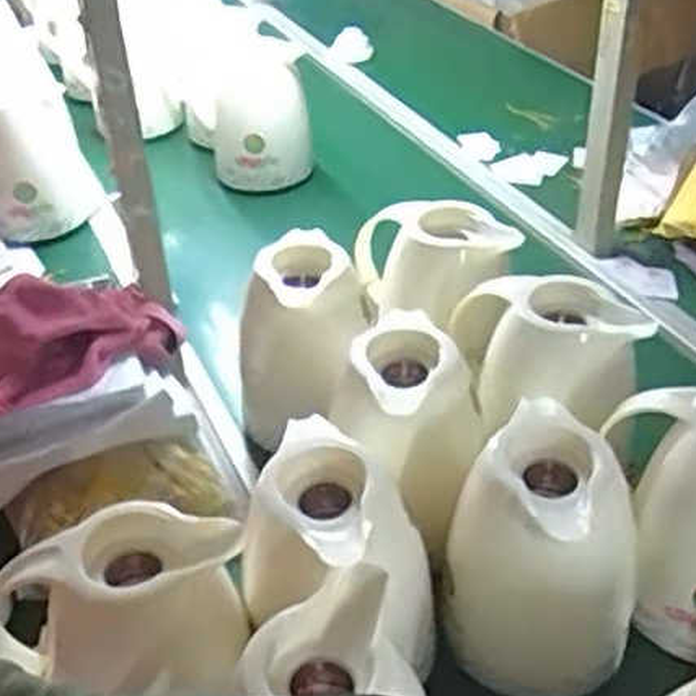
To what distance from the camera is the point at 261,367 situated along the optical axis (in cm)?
90.8

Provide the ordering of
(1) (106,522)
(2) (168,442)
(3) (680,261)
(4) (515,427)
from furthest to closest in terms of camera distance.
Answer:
(3) (680,261), (2) (168,442), (4) (515,427), (1) (106,522)

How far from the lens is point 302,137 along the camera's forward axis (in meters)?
1.500

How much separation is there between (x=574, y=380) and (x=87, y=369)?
0.443m

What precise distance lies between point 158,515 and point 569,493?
294 millimetres

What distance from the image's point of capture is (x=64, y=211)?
1.347 m

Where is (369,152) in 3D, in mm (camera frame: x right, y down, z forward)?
(36, -346, 1673)

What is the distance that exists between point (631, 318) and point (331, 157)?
1011 millimetres

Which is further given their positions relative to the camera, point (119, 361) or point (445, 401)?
point (119, 361)

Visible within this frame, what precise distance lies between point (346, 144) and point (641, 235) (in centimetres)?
63.3

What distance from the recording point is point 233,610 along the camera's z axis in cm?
65.0

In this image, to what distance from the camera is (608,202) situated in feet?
4.353

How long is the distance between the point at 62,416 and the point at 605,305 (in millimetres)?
493

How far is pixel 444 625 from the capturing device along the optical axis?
0.748m

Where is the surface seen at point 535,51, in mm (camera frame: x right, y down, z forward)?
(372, -593, 1907)

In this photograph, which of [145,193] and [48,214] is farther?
[48,214]

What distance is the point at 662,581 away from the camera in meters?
0.733

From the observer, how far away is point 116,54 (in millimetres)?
840

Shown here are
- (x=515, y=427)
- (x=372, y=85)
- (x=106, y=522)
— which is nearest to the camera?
(x=106, y=522)

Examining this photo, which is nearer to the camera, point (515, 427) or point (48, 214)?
point (515, 427)

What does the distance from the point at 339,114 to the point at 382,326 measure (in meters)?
1.019

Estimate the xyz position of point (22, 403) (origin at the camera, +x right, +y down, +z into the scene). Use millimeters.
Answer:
(-294, 50, 837)

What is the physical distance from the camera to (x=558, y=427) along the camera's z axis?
71.5 centimetres
